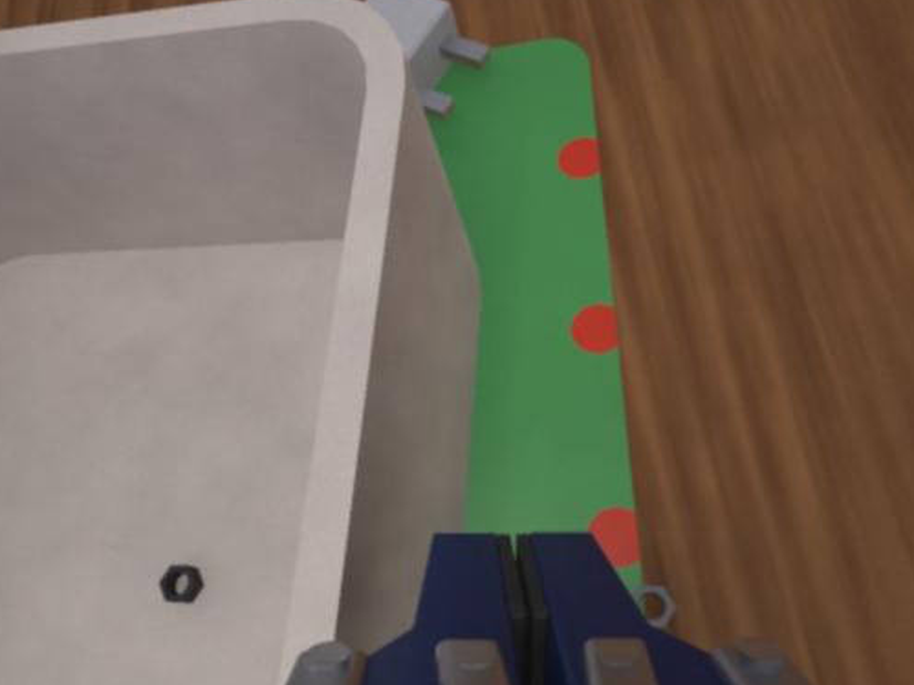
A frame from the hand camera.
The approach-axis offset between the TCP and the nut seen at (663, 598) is 5.4 centimeters.
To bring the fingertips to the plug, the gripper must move 1.6 centimeters left, 11.0 centimeters up and 15.5 centimeters forward.
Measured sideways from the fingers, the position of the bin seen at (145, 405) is 10.3 centimeters left.
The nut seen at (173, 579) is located 12.5 centimeters from the end effector's fingertips.
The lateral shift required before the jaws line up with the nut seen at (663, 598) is 4.2 centimeters right.
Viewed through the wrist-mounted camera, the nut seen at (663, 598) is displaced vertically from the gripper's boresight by 3.2 centimeters down.
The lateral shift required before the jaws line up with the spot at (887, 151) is 11.6 centimeters right.
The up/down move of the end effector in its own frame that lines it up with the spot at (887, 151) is 7.4 centimeters up.
